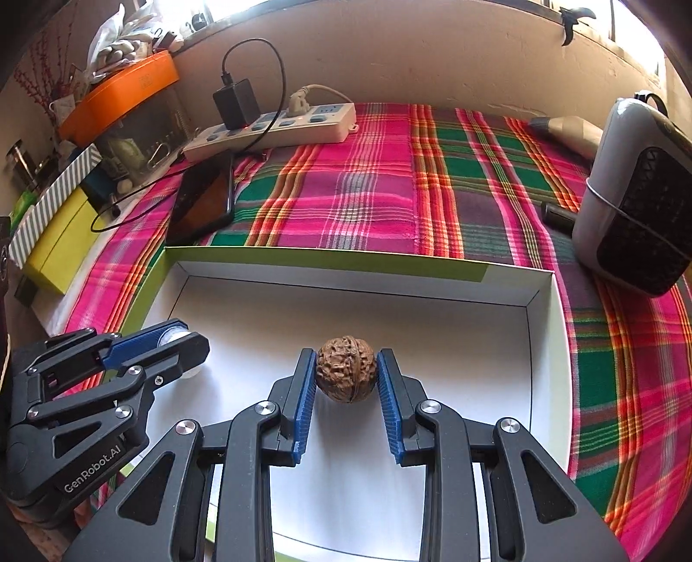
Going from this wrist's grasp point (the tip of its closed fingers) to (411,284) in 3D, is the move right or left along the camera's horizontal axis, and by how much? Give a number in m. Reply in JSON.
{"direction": "right", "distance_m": 0.034}

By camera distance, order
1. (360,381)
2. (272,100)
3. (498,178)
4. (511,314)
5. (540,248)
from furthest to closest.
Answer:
1. (272,100)
2. (498,178)
3. (540,248)
4. (511,314)
5. (360,381)

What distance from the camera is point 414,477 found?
9.7cm

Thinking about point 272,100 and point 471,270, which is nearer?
point 471,270

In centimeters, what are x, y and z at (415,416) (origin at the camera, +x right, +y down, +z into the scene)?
(2.3, 4.1, 7.7)

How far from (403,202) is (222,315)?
153mm

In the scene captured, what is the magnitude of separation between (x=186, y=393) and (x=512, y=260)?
226 mm

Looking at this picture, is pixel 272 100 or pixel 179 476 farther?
pixel 272 100

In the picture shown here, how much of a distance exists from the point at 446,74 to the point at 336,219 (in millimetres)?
331

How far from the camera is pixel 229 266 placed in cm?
16.0

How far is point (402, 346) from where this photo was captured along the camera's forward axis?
5.21 inches

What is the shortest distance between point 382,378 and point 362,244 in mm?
98

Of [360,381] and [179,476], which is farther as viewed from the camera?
[360,381]

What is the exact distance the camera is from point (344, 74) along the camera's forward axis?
319 millimetres

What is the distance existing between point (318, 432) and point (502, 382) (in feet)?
0.313

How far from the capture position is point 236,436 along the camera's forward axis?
64 mm

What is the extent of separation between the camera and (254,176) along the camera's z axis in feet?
0.827

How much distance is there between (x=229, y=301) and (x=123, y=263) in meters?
0.184

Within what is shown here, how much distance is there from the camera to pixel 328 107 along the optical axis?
278 millimetres

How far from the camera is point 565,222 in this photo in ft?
0.502

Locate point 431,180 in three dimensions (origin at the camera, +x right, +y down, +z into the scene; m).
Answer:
(0.075, -0.094, 0.205)

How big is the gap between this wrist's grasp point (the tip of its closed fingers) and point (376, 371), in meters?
0.020

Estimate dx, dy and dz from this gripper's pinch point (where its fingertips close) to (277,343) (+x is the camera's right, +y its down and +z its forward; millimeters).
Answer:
(-39, -6, 15)

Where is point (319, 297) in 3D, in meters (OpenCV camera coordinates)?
(-0.014, 0.004, 0.155)

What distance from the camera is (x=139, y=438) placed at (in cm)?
6.4

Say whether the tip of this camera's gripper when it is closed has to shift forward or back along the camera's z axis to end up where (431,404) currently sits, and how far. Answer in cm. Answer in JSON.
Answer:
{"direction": "back", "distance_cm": 5.0}

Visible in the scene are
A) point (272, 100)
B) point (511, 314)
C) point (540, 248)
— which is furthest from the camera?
point (272, 100)
